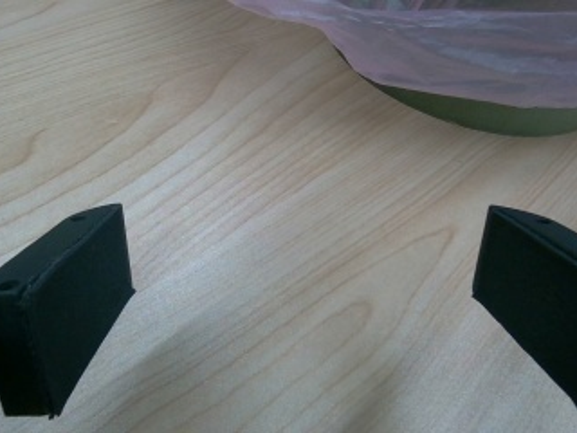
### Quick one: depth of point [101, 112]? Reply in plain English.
It's about 16.5 centimeters away.

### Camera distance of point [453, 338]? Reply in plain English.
12.5 centimeters, roughly.

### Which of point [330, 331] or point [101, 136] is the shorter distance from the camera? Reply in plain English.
That's point [330, 331].

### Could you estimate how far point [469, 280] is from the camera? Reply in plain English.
Its depth is about 13.9 centimeters.

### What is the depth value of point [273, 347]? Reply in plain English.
Point [273, 347] sits about 11.5 centimeters away.

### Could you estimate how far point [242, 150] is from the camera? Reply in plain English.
I'd say 16.3 centimeters.

